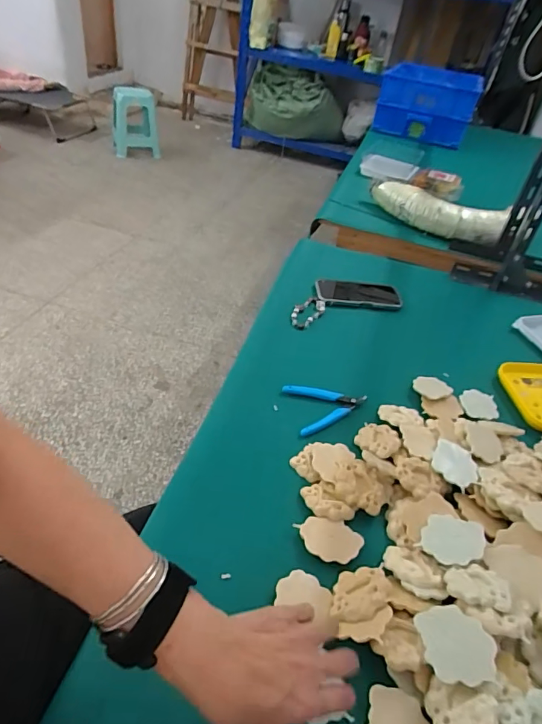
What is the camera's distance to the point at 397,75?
196.5 cm

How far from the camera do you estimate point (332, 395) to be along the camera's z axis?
68.2 cm

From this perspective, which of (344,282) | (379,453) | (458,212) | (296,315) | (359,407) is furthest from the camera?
(458,212)

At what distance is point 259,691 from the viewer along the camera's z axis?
1.011ft

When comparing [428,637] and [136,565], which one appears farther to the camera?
[428,637]

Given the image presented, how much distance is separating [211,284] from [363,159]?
0.957m

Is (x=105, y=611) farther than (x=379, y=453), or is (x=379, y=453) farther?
(x=379, y=453)

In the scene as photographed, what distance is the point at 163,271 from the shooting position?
2255 millimetres

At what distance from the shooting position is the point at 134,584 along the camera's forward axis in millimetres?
303

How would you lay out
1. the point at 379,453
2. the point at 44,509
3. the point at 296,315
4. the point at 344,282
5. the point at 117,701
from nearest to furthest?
the point at 44,509, the point at 117,701, the point at 379,453, the point at 296,315, the point at 344,282

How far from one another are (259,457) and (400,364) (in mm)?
330

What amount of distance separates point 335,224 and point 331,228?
1.7 cm

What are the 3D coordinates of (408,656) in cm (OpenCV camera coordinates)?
(12.0, 25.5, 39.9)

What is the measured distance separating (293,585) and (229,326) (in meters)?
1.559

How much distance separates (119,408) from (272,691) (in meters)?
1.363

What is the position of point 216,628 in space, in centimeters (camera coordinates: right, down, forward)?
(-3.7, 18.4, 31.8)

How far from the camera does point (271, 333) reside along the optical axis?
0.793m

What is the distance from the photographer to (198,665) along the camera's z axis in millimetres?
299

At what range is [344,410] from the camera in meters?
0.665

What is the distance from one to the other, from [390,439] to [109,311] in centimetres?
161.5

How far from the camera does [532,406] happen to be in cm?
71.5

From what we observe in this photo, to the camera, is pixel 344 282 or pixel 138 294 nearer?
pixel 344 282

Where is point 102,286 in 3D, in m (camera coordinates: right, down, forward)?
(-0.752, -0.335, 2.044)
